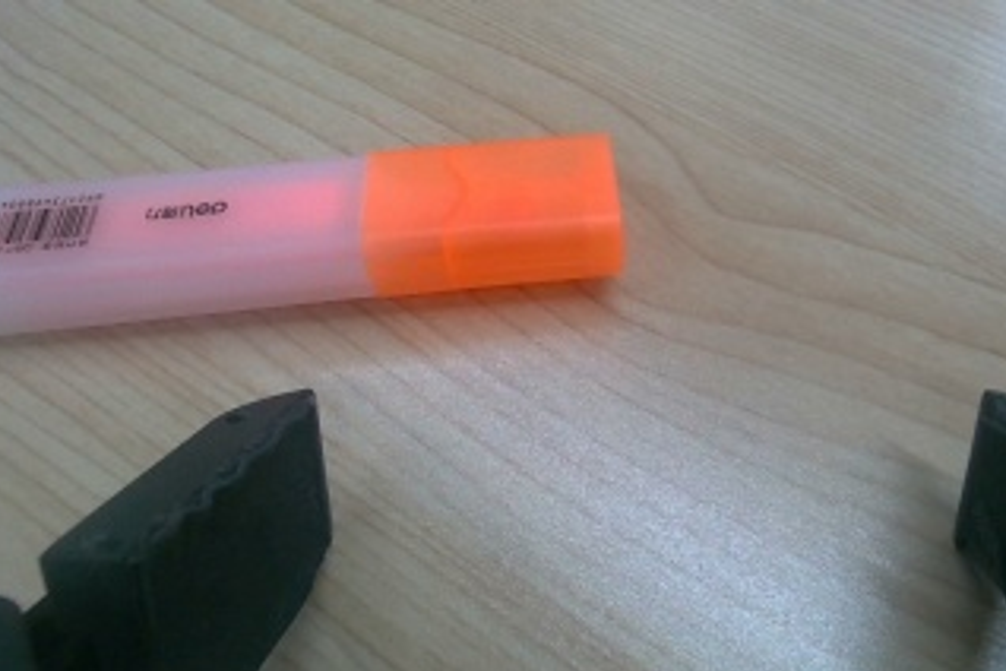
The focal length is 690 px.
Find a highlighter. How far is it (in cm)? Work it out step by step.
Position in the image: (422, 219)
Endpoints: (257, 169), (269, 305)
Span in pixels = √((269 − 257)² + (305 − 169)²) = 137 px
Real span ≈ 2.2 cm
Depth = focal length × real span / span in pixels = 690 × 2.2 / 137 = 11.1 cm
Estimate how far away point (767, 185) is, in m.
0.13
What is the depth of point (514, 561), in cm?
9.7
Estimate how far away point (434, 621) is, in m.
0.09
